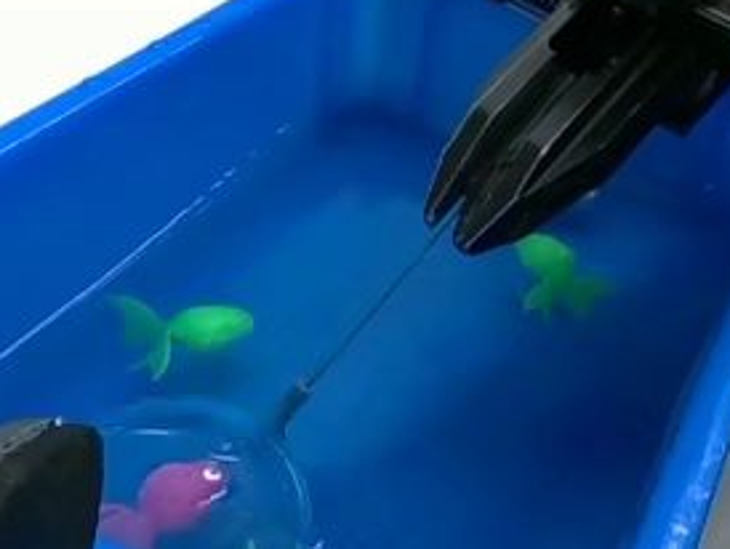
Q: How much greater is the camera distance to the point at (302, 115) than to the point at (17, 155)?
A: 124 millimetres
Q: How much greater is the camera distance to the point at (315, 387) than to the point at (227, 513)?
A: 41 millimetres
Q: How much greater is the camera distance to the point at (361, 1) than to the point at (257, 529)?
A: 155 millimetres
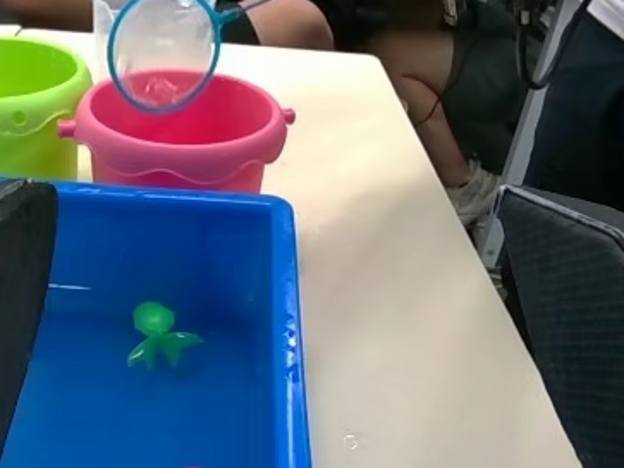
Q: How much greater is the camera distance to the point at (177, 427) than to the point at (557, 274)?
A: 194 millimetres
Q: How much greater is the camera distance to the point at (537, 162) than to the point at (356, 315)?
A: 464 millimetres
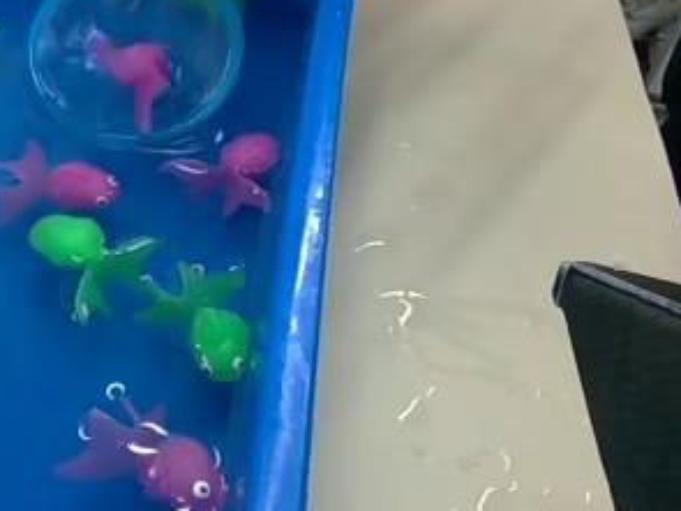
Q: How much greater is the camera distance to the point at (518, 334) than to the point at (35, 280)?
A: 44 millimetres
Q: How much greater is the camera distance to the point at (98, 188) than to the point at (70, 458)?
A: 55 millimetres
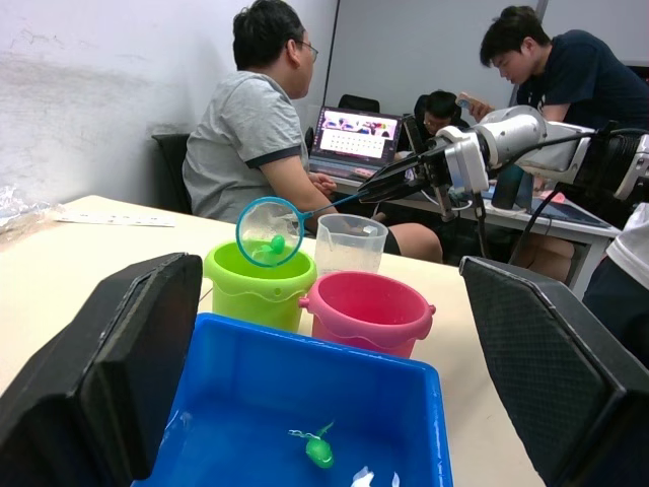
Q: How much greater is the camera distance to the point at (223, 111) than to the point at (28, 159)?
A: 268 millimetres
